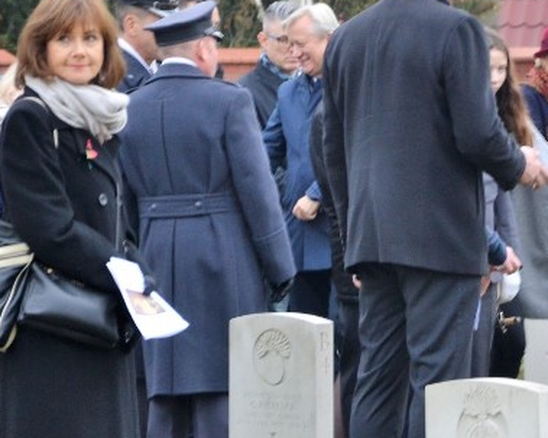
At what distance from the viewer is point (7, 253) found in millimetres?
9994

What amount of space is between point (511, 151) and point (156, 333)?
10.4ft

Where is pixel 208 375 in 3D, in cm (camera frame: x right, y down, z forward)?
(-27, 65, 1518)

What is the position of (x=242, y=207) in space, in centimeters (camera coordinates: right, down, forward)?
(-13, -5, 1503)

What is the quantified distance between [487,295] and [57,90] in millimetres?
4182

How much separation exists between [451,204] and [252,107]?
228 centimetres

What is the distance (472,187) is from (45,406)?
3.41 meters

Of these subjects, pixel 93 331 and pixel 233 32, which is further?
pixel 233 32

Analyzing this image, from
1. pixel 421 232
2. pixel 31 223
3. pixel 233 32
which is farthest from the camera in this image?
pixel 233 32

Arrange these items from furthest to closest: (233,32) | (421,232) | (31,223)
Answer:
(233,32) → (421,232) → (31,223)

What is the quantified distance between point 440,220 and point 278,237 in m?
2.35

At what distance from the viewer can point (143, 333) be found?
9.90 metres

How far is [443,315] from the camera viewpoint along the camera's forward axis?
12888 millimetres

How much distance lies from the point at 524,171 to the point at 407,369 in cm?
99

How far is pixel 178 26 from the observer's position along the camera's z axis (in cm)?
1500

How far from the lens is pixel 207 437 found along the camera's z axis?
602 inches

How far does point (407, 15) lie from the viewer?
1294cm

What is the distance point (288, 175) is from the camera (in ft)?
56.6

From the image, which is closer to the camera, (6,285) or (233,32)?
(6,285)

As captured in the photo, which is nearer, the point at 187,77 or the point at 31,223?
the point at 31,223

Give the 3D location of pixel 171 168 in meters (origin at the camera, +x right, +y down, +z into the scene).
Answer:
(-0.42, -0.21, 14.95)

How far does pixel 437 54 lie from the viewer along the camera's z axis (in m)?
12.8

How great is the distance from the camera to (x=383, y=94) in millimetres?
12932
